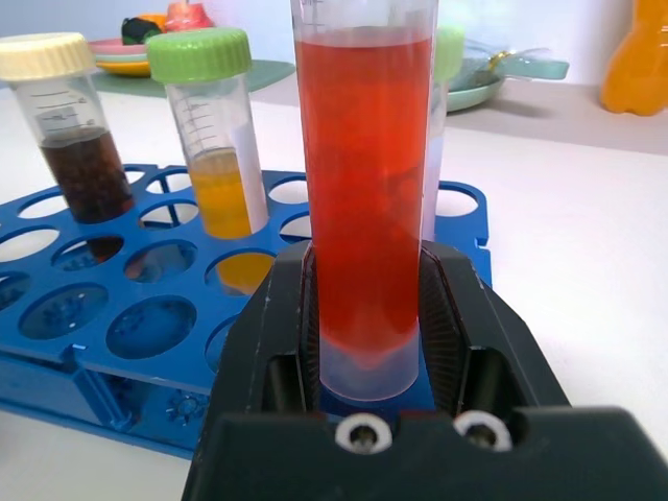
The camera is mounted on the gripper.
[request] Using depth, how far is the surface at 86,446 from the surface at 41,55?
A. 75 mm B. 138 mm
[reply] B
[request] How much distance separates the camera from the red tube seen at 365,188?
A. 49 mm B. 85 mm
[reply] B
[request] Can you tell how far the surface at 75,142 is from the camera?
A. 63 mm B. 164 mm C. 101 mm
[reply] B
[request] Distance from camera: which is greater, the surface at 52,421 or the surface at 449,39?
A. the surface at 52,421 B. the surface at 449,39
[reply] A
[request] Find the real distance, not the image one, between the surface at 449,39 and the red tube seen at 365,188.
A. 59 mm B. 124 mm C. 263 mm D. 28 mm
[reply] A
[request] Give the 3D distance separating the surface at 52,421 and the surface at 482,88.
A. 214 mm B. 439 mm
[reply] B
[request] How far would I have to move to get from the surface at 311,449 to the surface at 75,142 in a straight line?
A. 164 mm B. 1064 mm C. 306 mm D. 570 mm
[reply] A
